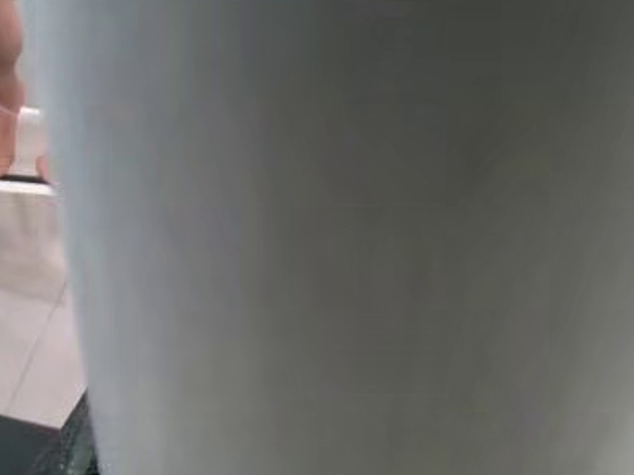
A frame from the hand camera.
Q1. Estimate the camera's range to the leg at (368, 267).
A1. Approximately 1.8 inches.

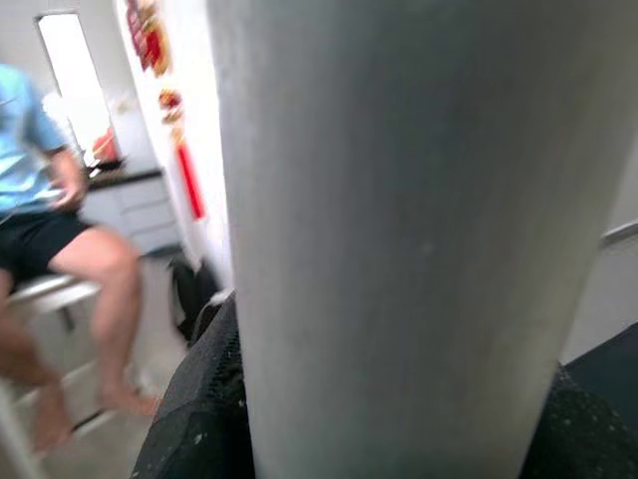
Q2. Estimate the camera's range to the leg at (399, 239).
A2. Approximately 1.8 inches.

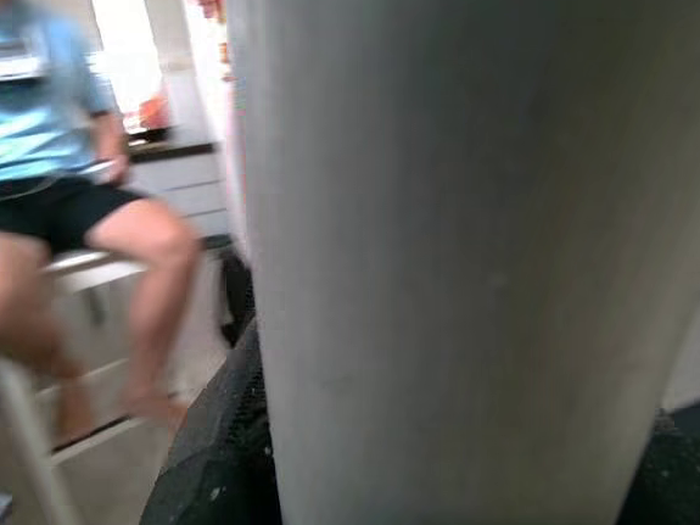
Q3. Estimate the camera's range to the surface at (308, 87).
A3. Approximately 1.8 inches.

